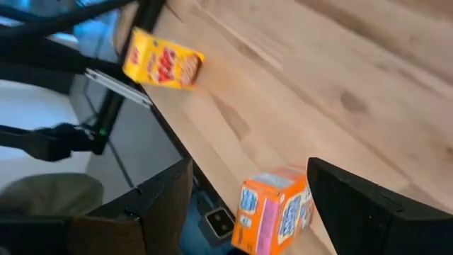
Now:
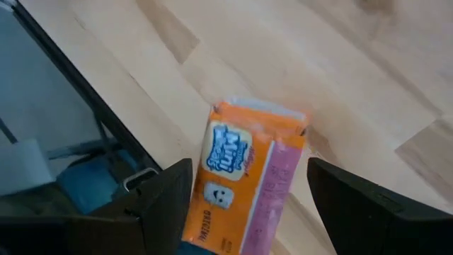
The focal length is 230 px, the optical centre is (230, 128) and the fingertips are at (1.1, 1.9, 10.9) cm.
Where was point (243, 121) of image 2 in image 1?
[255, 187]
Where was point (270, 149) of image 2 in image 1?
[265, 202]
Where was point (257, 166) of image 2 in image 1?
[260, 209]
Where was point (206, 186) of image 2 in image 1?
[241, 215]
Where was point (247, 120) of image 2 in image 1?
[257, 186]
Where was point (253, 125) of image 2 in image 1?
[259, 189]
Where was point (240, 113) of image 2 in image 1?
[254, 184]
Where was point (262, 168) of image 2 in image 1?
[262, 210]
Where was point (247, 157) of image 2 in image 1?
[256, 204]
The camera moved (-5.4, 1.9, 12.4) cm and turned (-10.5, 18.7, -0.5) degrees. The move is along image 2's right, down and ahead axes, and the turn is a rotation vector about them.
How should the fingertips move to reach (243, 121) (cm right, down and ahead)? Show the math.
Match in image 1: (255, 187)
Lens distortion: small
Without the rotation = (255, 187) rotated by (10.5, -18.7, 0.5) degrees = (179, 144)
Shift in x = 179 - 243 = -64 px
Pixels from centre = 179 - 230 = -51 px
Depth = (focal length * move right - pixels from centre * move ahead) / shift = (230 * (-5.4) - (-51) * 12.4) / (-64) = (-1242 - (-632.4)) / (-64) = -609.6 / (-64) = 9.5 cm
Right of the camera = (x - centre x) * depth / focal length = (243 - 230) * 9.5 / 230 = 0.5 cm
Down from the camera = (y - centre y) * depth / focal length = (121 - 128) * 9.5 / 230 = -0.3 cm
Offset = (right, down, depth) - fingertips = (0.5, -0.3, 9.5) - (1.1, 1.9, 10.9) = (-0.6, -2.2, -1.4) cm
Would closing now pinch that exact spot? no
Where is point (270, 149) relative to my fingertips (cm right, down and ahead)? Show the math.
Match in image 1: (265, 202)
Lens distortion: small
Without the rotation = (265, 202) rotated by (10.5, -18.7, 0.5) degrees = (189, 157)
Shift in x = 189 - 270 = -81 px
Pixels from centre = 189 - 230 = -41 px
Depth = (focal length * move right - pixels from centre * move ahead) / shift = (230 * (-5.4) - (-41) * 12.4) / (-81) = (-1242 - (-508.4)) / (-81) = -733.6 / (-81) = 9.1 cm
Right of the camera = (x - centre x) * depth / focal length = (270 - 230) * 9.1 / 230 = 1.6 cm
Down from the camera = (y - centre y) * depth / focal length = (149 - 128) * 9.1 / 230 = 0.8 cm
Offset = (right, down, depth) - fingertips = (1.6, 0.8, 9.1) - (1.1, 1.9, 10.9) = (0.5, -1.1, -1.8) cm
Would closing now pinch that exact spot? maybe
